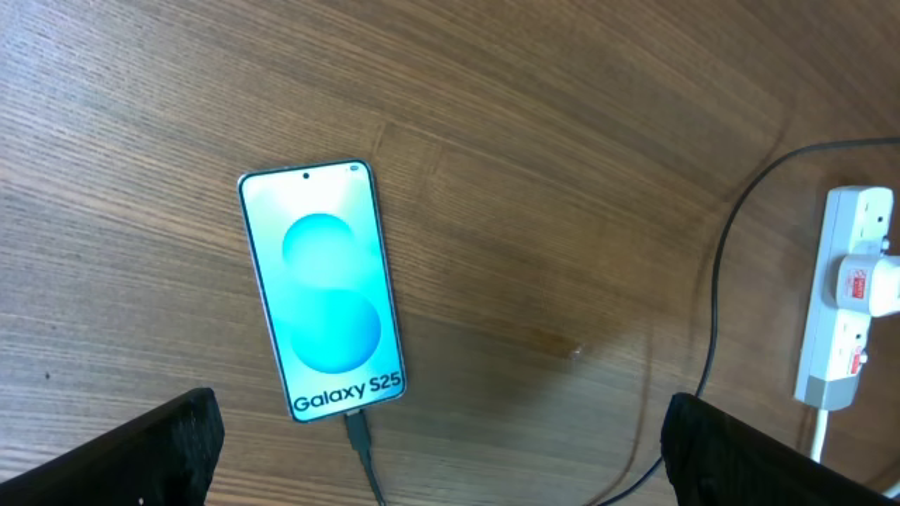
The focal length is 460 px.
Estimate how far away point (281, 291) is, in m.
0.250
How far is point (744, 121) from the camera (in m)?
0.356
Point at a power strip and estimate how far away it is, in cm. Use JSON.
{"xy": [861, 204], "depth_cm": 38.1}
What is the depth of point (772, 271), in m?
0.395
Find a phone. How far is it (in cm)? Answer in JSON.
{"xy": [311, 204], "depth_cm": 24.7}
